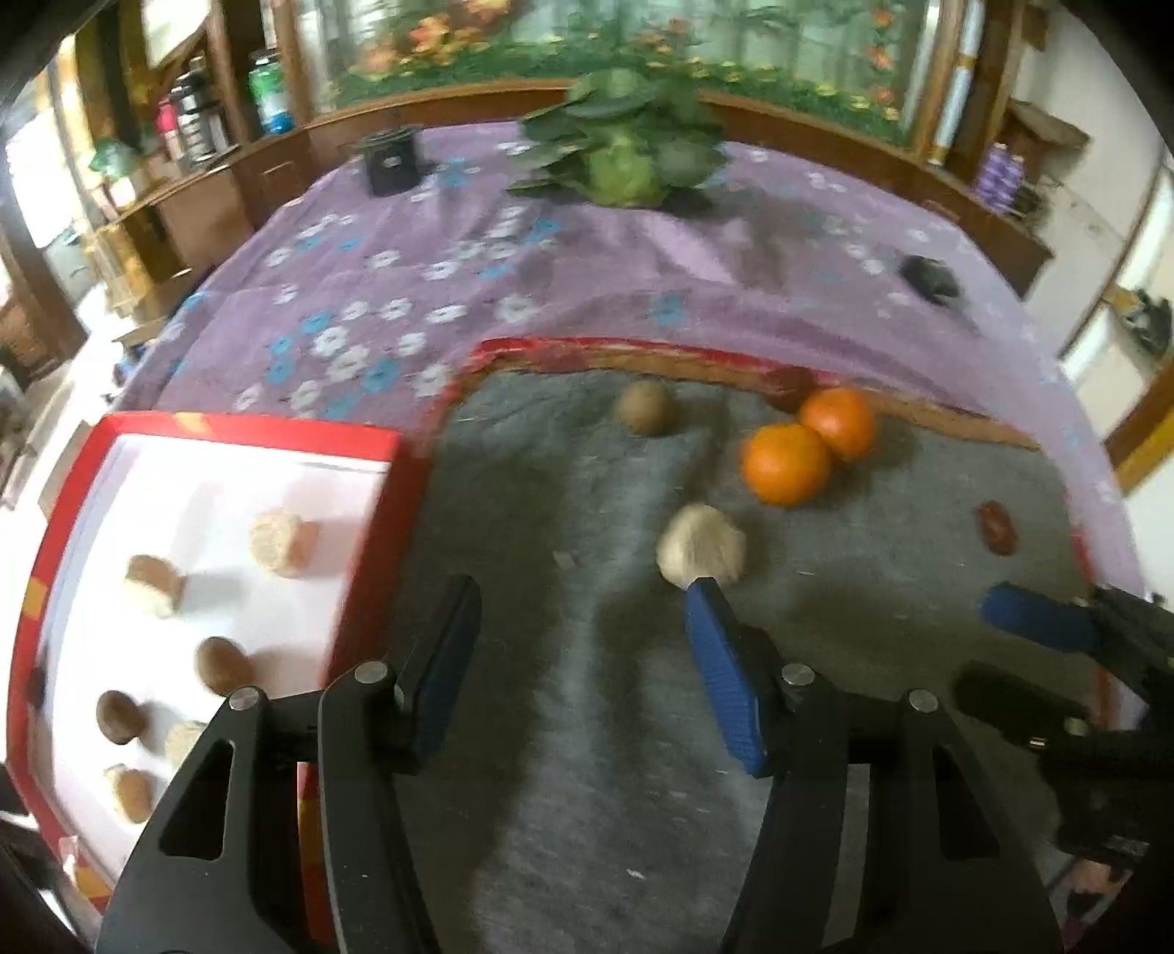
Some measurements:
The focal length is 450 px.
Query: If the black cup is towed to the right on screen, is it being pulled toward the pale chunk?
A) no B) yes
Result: B) yes
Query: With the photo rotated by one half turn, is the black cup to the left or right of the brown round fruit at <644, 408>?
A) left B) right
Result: B) right
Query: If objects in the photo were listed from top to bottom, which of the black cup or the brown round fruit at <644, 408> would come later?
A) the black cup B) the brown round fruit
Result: B) the brown round fruit
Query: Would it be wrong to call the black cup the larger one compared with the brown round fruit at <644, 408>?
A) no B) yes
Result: A) no
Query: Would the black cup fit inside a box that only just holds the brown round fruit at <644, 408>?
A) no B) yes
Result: A) no
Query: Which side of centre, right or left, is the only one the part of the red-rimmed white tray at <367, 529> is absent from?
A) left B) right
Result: B) right
